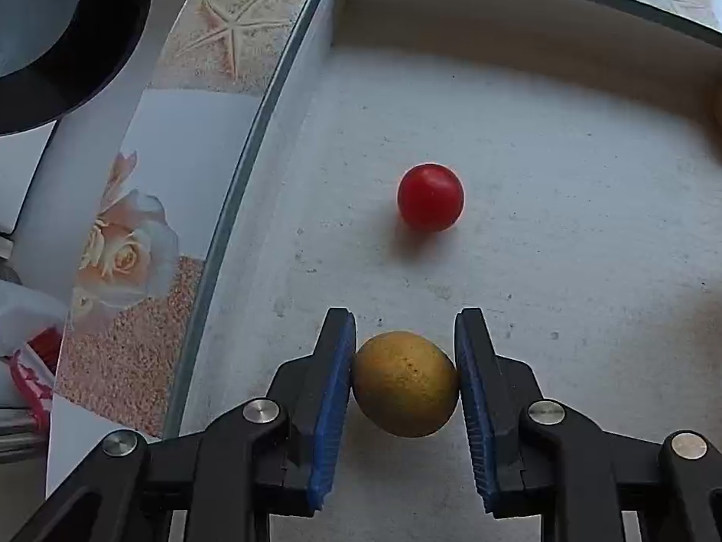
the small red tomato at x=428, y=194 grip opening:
0.02 m
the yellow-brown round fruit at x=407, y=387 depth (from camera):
0.10 m
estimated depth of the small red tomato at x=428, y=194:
0.14 m
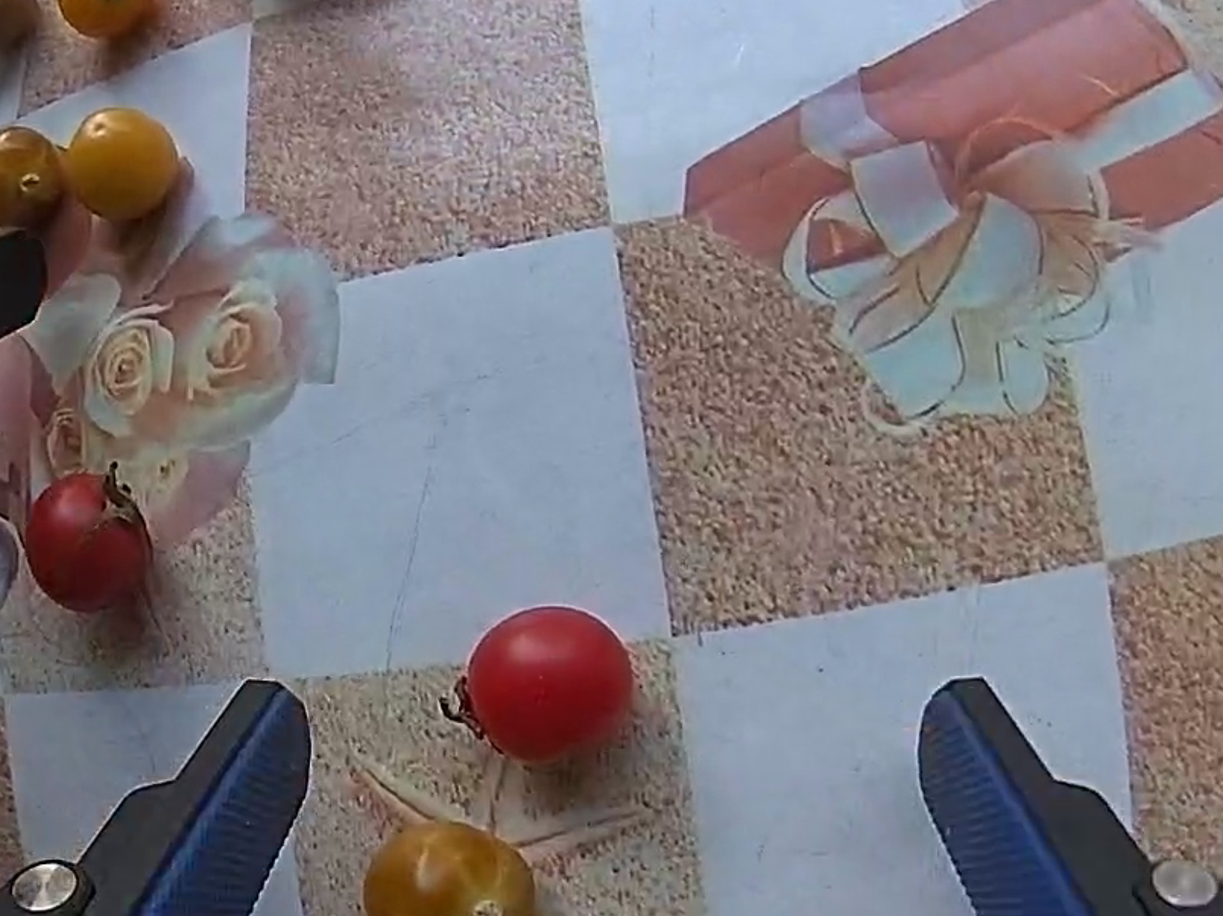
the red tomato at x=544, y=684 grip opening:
0.02 m
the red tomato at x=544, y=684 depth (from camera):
0.12 m
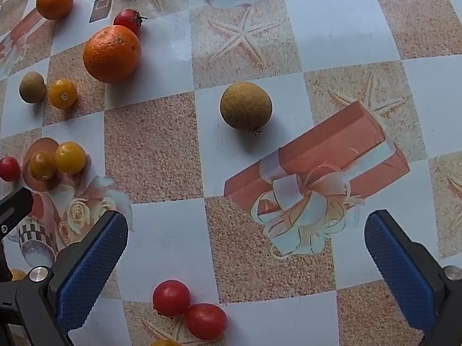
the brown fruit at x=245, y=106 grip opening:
0.03 m
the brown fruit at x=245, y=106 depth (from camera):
0.14 m
